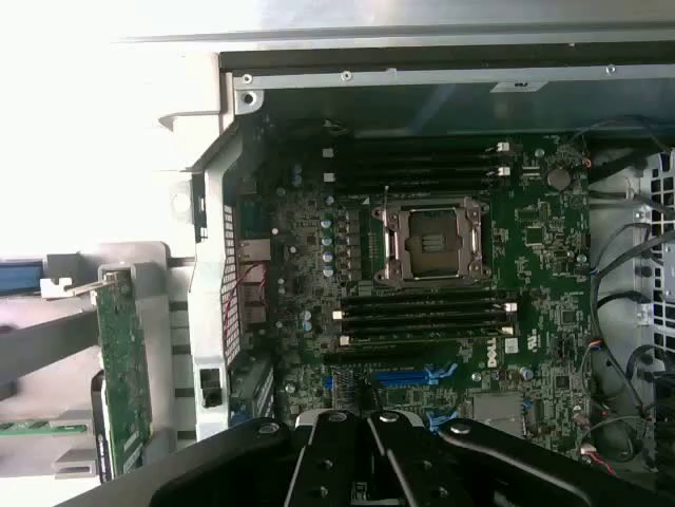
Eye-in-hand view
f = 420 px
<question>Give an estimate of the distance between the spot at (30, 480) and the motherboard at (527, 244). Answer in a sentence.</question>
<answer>The direct distance between the spot at (30, 480) and the motherboard at (527, 244) works out to 19.6 inches.</answer>
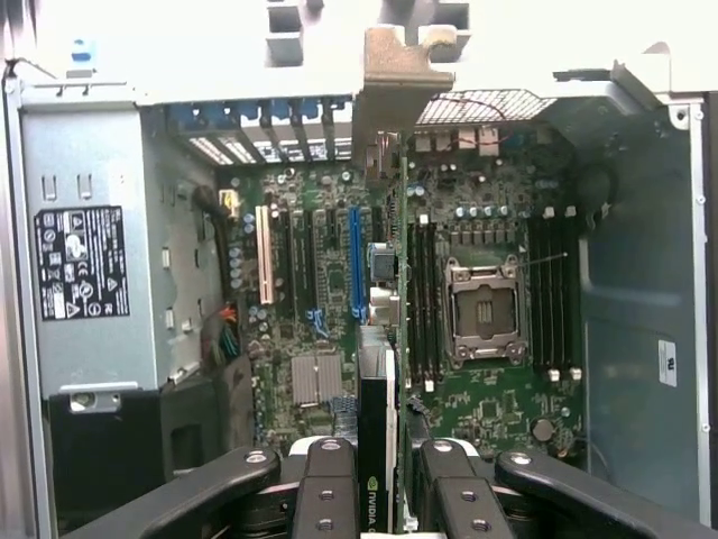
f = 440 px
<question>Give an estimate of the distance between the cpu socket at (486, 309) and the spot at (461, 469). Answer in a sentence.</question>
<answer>The direct distance between the cpu socket at (486, 309) and the spot at (461, 469) works out to 12.9 inches.</answer>
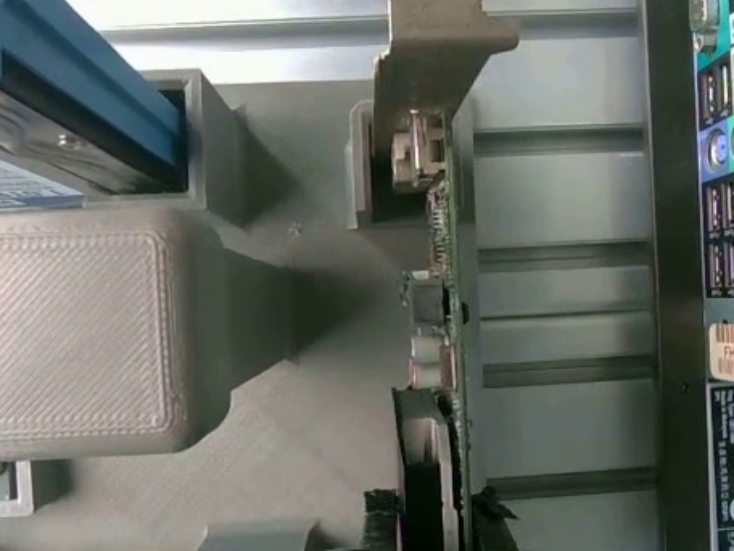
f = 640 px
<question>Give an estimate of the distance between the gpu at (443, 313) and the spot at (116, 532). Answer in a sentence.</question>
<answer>The direct distance between the gpu at (443, 313) and the spot at (116, 532) works out to 5.8 inches.</answer>
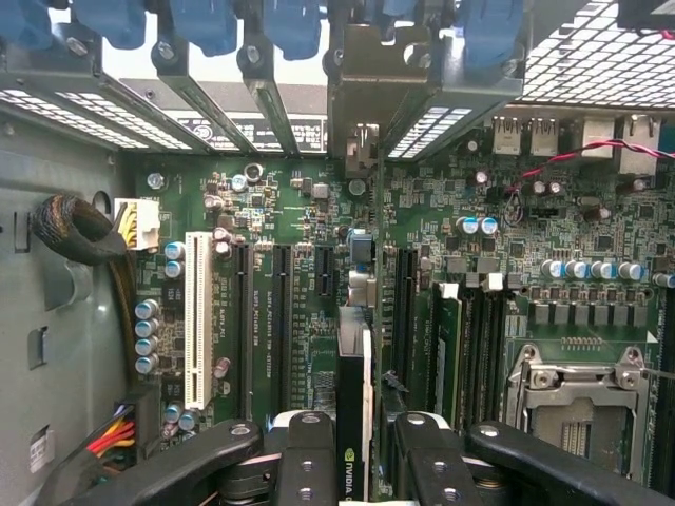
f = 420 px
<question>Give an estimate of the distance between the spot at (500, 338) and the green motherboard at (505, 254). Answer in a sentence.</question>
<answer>The direct distance between the spot at (500, 338) and the green motherboard at (505, 254) works out to 1.7 inches.</answer>
